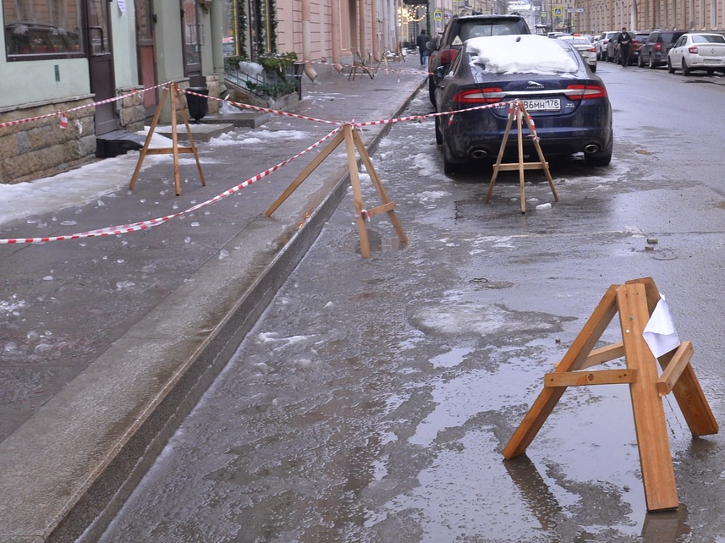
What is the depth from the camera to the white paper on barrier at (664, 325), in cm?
405.1
